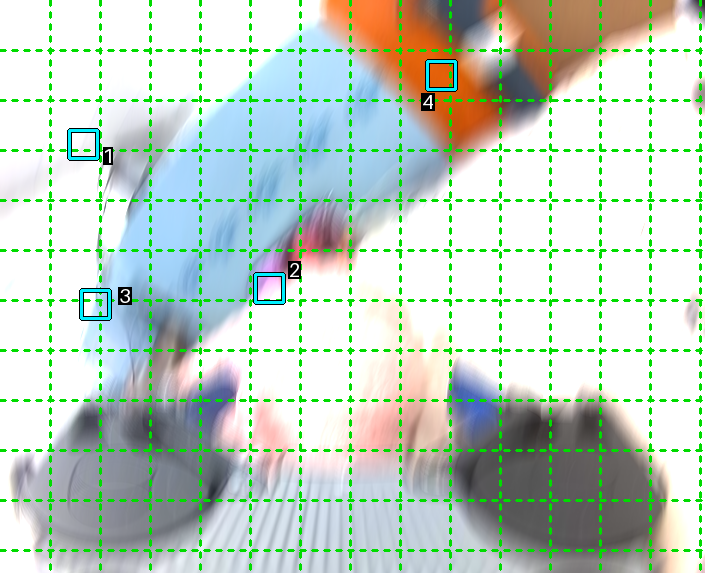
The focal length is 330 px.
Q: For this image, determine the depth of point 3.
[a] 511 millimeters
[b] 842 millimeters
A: a
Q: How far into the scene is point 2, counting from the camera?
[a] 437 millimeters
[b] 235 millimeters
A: a
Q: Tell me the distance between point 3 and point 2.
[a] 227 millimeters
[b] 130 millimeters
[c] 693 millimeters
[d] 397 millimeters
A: d
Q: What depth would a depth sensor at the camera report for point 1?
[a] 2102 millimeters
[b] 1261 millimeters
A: a
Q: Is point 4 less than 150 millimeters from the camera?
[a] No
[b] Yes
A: a
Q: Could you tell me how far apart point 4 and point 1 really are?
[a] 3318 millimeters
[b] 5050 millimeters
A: a
